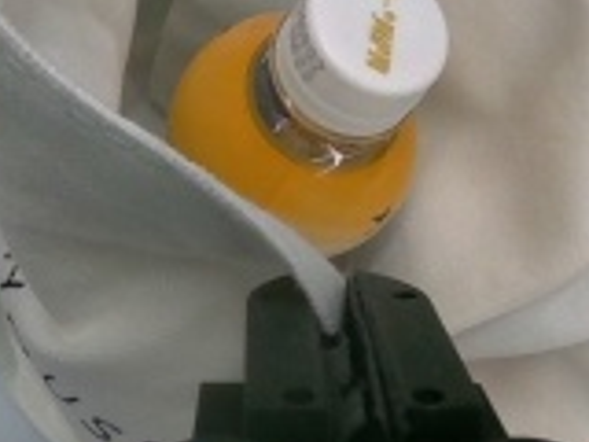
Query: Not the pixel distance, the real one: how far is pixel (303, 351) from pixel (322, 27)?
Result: 0.079 m
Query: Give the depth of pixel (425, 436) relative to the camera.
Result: 0.077 m
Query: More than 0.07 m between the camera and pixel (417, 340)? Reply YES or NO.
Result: YES
